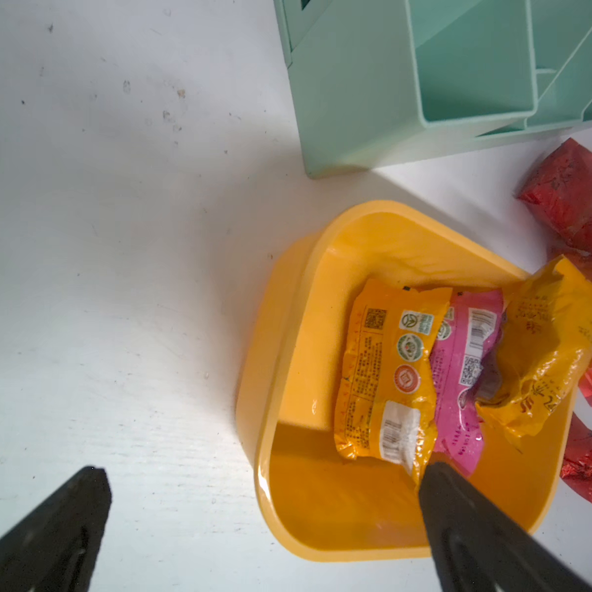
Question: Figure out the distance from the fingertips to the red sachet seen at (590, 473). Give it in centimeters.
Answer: 40.2

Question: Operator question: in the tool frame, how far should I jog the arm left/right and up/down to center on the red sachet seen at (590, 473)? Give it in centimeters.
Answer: right by 31.3; down by 20.4

